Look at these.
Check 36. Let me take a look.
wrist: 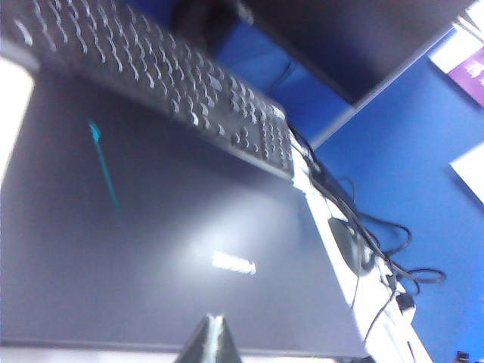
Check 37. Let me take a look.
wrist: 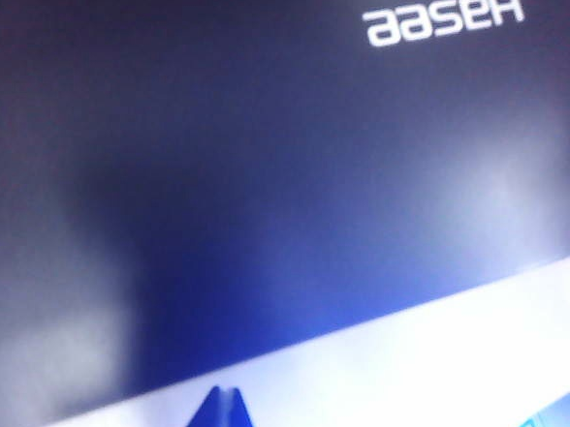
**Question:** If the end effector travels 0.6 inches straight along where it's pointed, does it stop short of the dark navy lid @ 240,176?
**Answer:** Yes.

